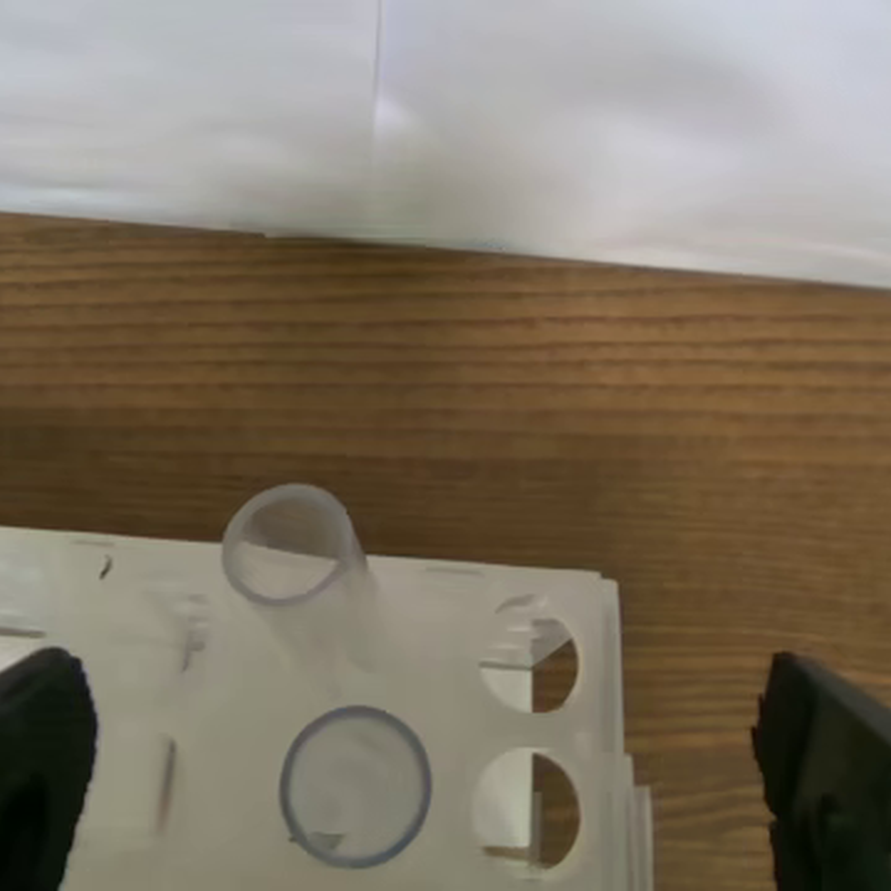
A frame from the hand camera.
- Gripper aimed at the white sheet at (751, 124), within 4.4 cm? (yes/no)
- no
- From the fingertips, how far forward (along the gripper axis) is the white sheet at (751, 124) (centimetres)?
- 18.1 cm
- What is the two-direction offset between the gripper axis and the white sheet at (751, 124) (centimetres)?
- right: 9.2 cm, then up: 4.7 cm
